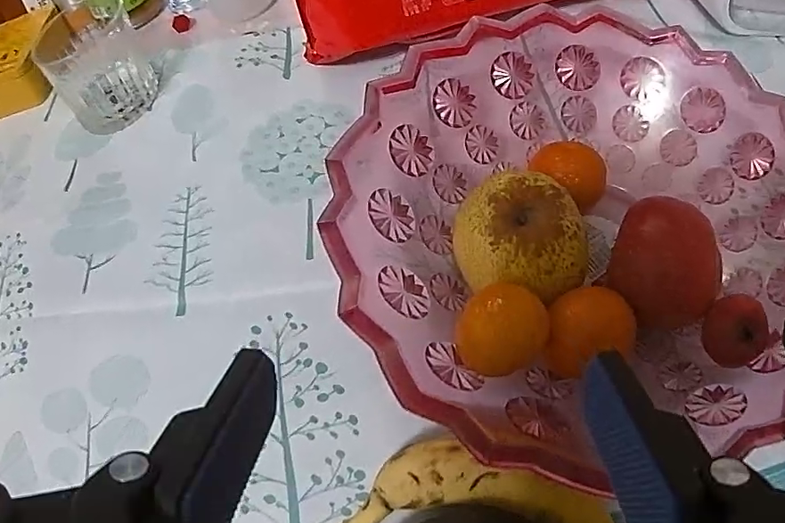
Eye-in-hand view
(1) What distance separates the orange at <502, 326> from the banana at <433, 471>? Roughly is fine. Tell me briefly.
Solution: Going straight from the orange at <502, 326> to the banana at <433, 471> covers 3 inches.
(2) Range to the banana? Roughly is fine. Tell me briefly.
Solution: Along the camera's viewing axis, the banana is 9 inches out.
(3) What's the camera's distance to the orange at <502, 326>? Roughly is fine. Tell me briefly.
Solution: The orange at <502, 326> lies at roughly 9 inches from the camera.
